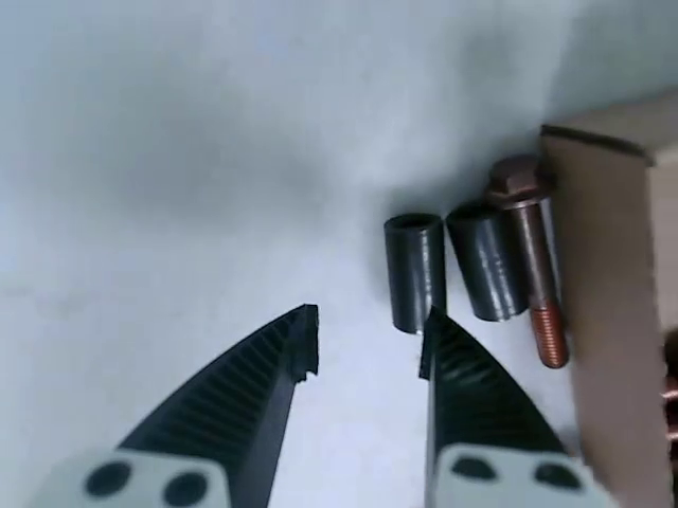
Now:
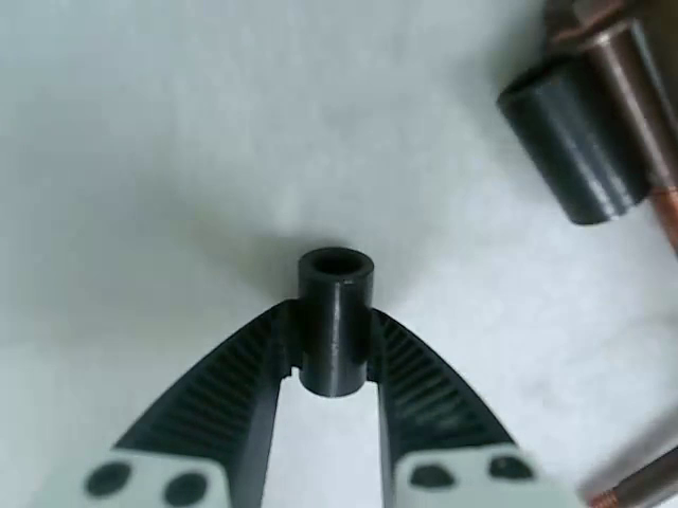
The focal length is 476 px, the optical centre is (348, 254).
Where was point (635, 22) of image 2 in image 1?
[543, 201]
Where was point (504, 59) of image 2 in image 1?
[457, 193]
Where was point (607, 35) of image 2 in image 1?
[524, 204]
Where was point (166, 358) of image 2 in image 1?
[141, 338]
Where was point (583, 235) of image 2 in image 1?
[480, 324]
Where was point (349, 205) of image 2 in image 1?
[323, 260]
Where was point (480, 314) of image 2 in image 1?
[395, 363]
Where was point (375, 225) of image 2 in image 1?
[338, 279]
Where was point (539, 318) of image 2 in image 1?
hidden
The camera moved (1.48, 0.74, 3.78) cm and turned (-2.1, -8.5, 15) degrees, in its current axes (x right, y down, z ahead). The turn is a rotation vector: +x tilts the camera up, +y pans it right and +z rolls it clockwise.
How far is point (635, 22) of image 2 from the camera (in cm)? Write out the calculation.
Match in image 1: (543, 201)
Lens distortion: small
Without the rotation = (543, 201) rotated by (2.1, 8.5, -15) degrees = (607, 116)
Shift in y = 116 - 22 = 94 px
Pixels from centre = 116 - 254 = -138 px
Depth = (focal length × move down - pixels from centre × move ahead) / shift = (476 × 0.74 - (-138) × 3.78) / 94 = (352.24 - (-521.64)) / 94 = 873.88 / 94 = 9.3 cm
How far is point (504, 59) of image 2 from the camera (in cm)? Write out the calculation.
Match in image 1: (457, 193)
Lens distortion: small
Without the rotation = (457, 193) rotated by (2.1, 8.5, -15) degrees = (511, 135)
Shift in y = 135 - 59 = 76 px
Pixels from centre = 135 - 254 = -119 px
Depth = (focal length × move down - pixels from centre × move ahead) / shift = (476 × 0.74 - (-119) × 3.78) / 76 = (352.24 - (-449.82)) / 76 = 802.06 / 76 = 10.6 cm
